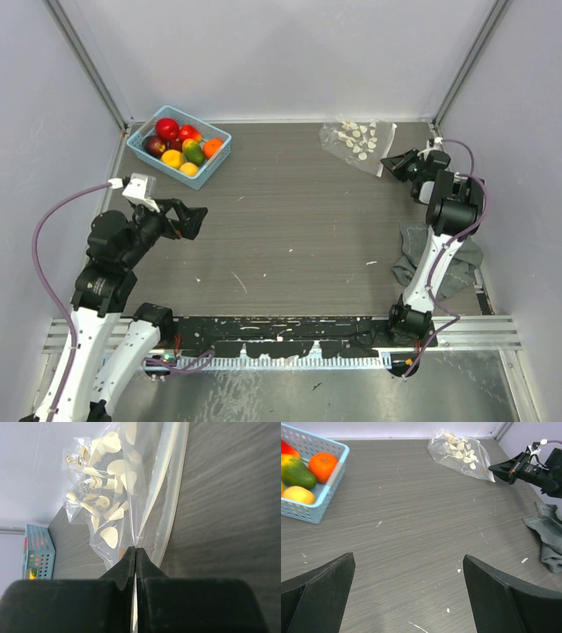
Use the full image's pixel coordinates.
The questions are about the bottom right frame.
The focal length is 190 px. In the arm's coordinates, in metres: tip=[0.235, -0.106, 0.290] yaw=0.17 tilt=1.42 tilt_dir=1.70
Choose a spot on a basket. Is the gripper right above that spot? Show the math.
Basket: pixel (307, 511)
Where the gripper would land: (373, 609)
Offset right in the picture: about -0.163 m
Offset up in the picture: about 0.176 m
Picture right, in the arm's axes = (cos(yaw), sin(yaw)) = (cos(0.17), sin(0.17)) = (0.986, 0.169)
Picture up, in the arm's axes = (-sin(yaw), cos(yaw)) = (-0.169, 0.986)
Move = offset right * picture right + offset up * picture up = -0.163 * (0.986, 0.169) + 0.176 * (-0.169, 0.986) = (-0.190, 0.146) m
Goal = tip + move = (0.235, -0.106) + (-0.190, 0.146) = (0.045, 0.040) m
Length of the move = sqrt((-0.190)^2 + 0.146^2) = 0.240 m
Lined up (within 0.02 m)? 0.240 >= 0.02, so no
